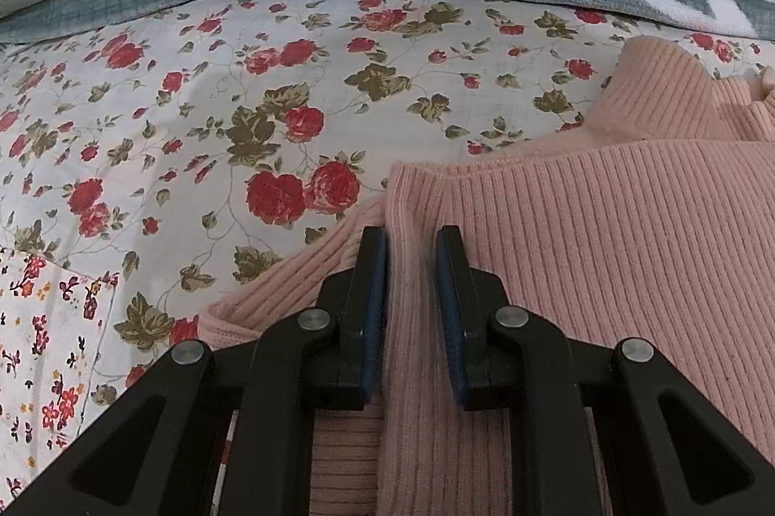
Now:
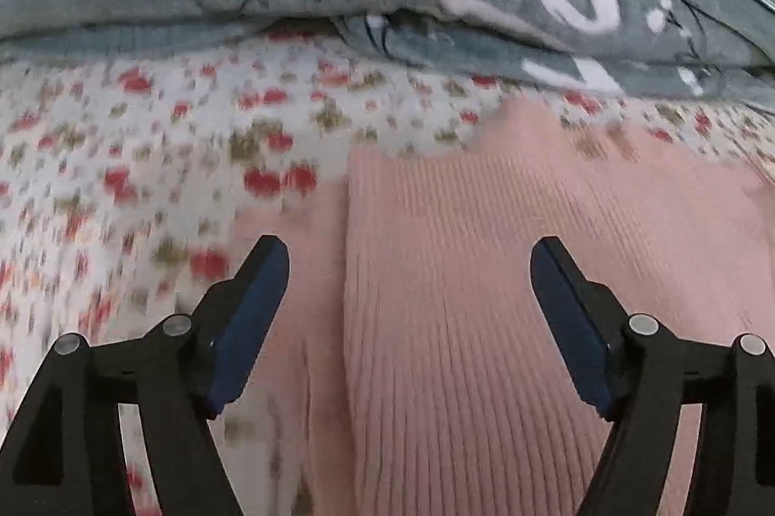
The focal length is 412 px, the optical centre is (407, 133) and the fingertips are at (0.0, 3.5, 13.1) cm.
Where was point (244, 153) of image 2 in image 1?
[252, 141]
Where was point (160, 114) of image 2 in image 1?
[147, 92]
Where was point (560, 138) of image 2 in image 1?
[709, 100]
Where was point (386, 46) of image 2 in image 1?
out of view
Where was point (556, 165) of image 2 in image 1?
[706, 147]
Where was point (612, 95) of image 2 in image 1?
[744, 37]
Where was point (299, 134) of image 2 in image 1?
[333, 103]
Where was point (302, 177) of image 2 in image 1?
[336, 179]
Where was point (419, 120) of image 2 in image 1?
[509, 74]
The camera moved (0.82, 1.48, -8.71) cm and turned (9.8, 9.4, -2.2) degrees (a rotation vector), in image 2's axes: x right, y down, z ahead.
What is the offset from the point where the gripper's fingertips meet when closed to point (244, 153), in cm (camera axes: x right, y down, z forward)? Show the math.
Same point in image 1: (252, 141)
Lens distortion: small
Corrected for the turn = (252, 141) rotated by (-9.8, -9.4, 2.2) degrees = (163, 208)
Parallax in x = 163 - 244 = -81 px
Pixels from centre = 163 - 407 = -244 px
Depth = (focal length · move right - pixels from centre · move ahead) / parallax = (412 · 0.82 - (-244) · (-8.71)) / (-81) = (337.84 - 2125.24) / (-81) = -1787.4 / (-81) = 22.1 cm
Right of the camera ≈ -9.3 cm
Down from the camera ≈ 1.1 cm
From the fingertips = (right, down, depth) - fingertips = (-9.3, 1.1, 22.1) - (0.0, 3.5, 13.1) = (-9.3, -2.4, 9.0) cm
If I closed now, would that point be between the fingertips? no
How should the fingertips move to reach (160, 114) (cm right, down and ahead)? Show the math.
Same point in image 1: (147, 92)
Lens distortion: large, but it has little effect on this depth
Corrected for the turn = (147, 92) rotated by (-9.8, -9.4, 2.2) degrees = (43, 149)
Parallax in x = 43 - 160 = -117 px
Pixels from centre = 43 - 407 = -364 px
Depth = (focal length · move right - pixels from centre · move ahead) / parallax = (412 · 0.82 - (-364) · (-8.71)) / (-117) = (337.84 - 3170.44) / (-117) = -2832.6 / (-117) = 24.2 cm
Right of the camera ≈ -16.7 cm
Down from the camera ≈ -1.3 cm
From the fingertips = (right, down, depth) - fingertips = (-16.7, -1.3, 24.2) - (0.0, 3.5, 13.1) = (-16.7, -4.8, 11.1) cm
If I closed now, would that point be between the fingertips? no
